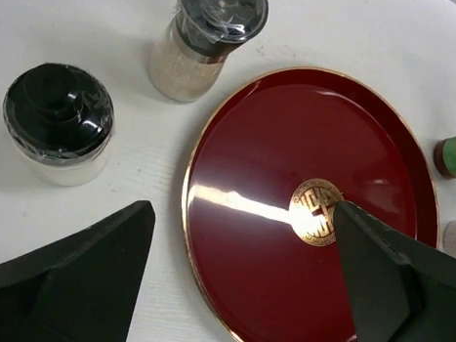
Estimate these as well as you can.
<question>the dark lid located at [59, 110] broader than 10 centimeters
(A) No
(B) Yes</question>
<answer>A</answer>
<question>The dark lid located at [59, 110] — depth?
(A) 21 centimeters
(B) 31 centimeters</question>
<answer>A</answer>
